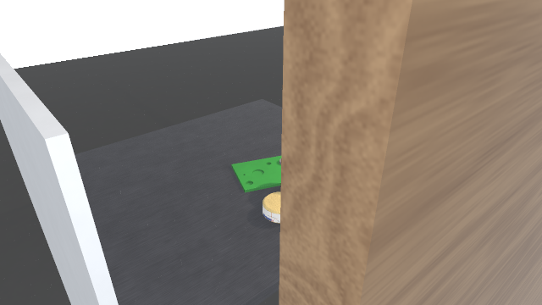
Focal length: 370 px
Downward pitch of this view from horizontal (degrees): 29
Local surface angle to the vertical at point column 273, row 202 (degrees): 90
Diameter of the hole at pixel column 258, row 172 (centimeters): 3.3
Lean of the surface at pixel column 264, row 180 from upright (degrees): 89
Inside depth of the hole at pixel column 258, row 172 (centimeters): 0.4
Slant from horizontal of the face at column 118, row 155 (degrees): 0
